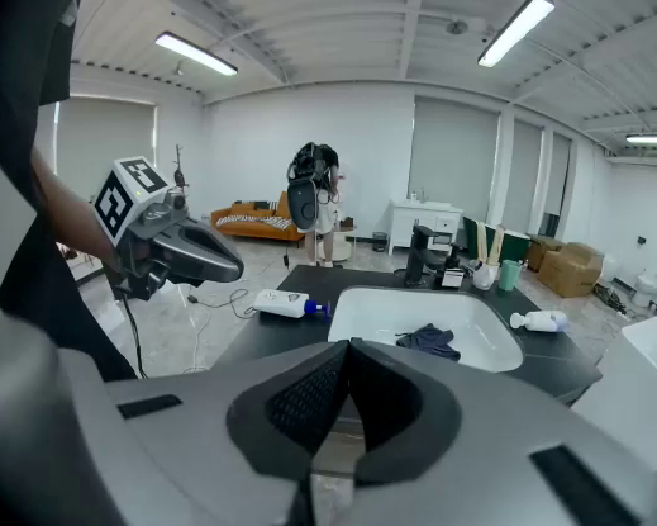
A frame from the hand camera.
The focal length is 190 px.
### The surface at (219, 198) or the surface at (286, 76): which one is farther away from the camera?
surface at (219, 198)

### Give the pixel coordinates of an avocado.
No avocado in view.

### Is the blue cap at (312, 308) at a shallower depth than the surface at (453, 121)? Write 1 for yes and 0 for no.
1

